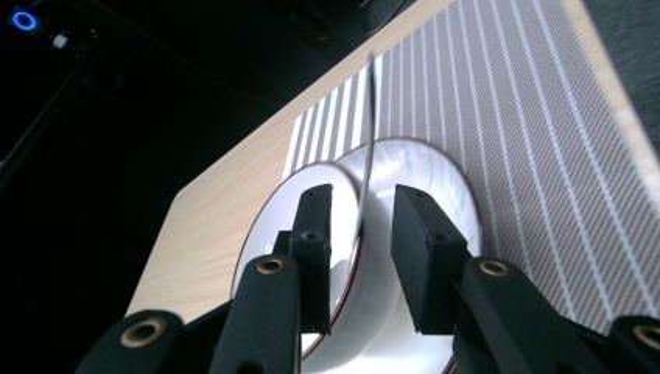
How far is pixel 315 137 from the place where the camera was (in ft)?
1.28

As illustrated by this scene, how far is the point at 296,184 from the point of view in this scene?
21.8cm

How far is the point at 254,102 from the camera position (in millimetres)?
1645

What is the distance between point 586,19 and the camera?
0.20 meters

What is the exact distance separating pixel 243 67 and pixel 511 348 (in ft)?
5.36

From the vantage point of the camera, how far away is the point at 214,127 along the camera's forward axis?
1.62 meters

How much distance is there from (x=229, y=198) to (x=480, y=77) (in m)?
0.39

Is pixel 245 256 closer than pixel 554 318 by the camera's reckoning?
No

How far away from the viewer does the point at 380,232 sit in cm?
15.7

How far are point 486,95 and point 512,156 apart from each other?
56 millimetres

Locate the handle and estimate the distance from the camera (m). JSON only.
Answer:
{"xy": [368, 156], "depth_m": 0.243}

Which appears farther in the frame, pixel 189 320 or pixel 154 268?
pixel 154 268

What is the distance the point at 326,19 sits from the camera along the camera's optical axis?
1.65m

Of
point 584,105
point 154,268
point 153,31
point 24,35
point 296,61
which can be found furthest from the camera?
point 296,61

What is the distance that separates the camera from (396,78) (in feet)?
1.05

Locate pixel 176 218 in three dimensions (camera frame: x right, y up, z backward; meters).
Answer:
(-0.319, -0.067, -0.705)

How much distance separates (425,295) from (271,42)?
1.62m

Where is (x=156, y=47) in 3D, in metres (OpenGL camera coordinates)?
(-0.704, 0.567, -1.369)
